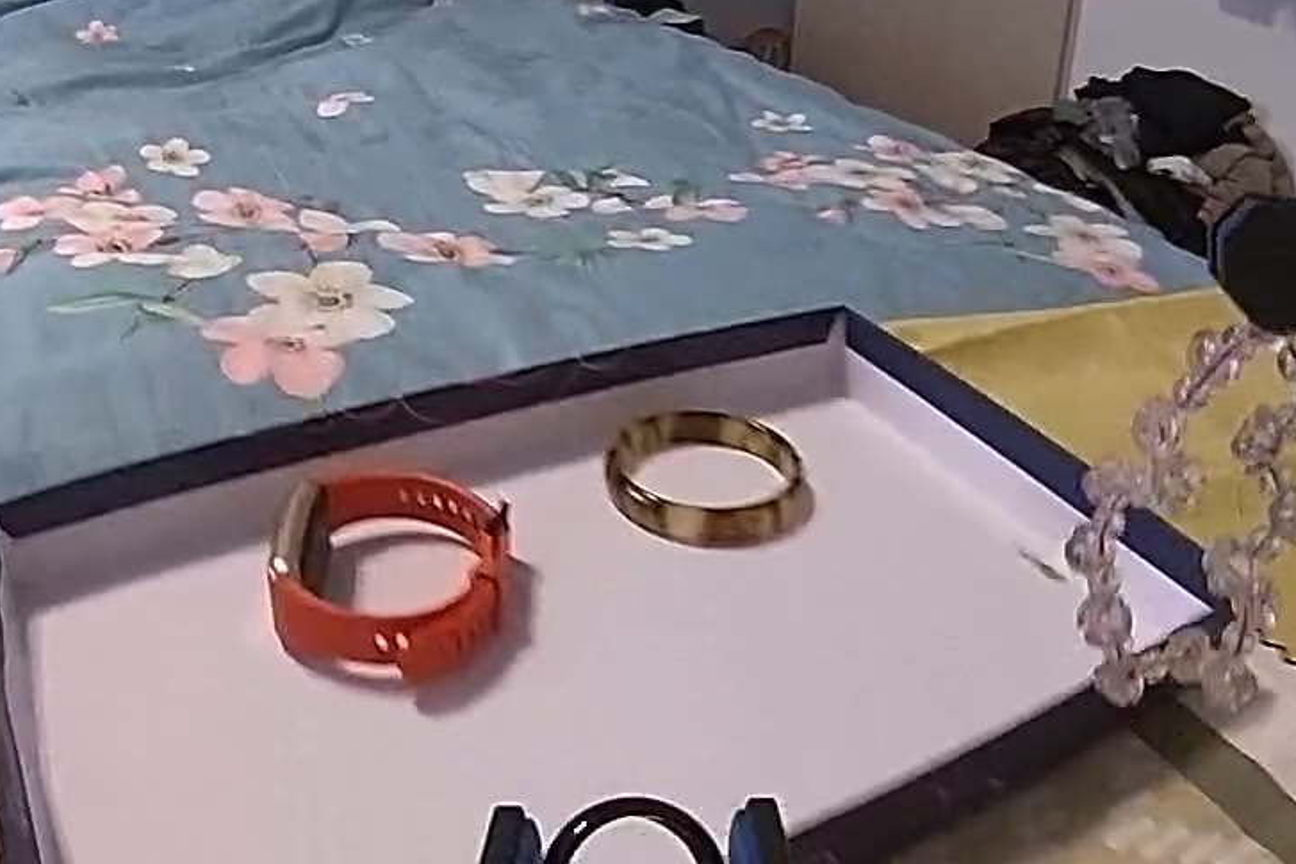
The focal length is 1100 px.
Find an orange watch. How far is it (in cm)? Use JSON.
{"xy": [423, 643], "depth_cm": 26.0}
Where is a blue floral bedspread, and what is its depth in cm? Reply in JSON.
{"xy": [175, 186], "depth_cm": 76.1}
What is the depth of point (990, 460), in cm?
34.7
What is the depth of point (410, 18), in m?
1.494
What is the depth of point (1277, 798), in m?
0.247
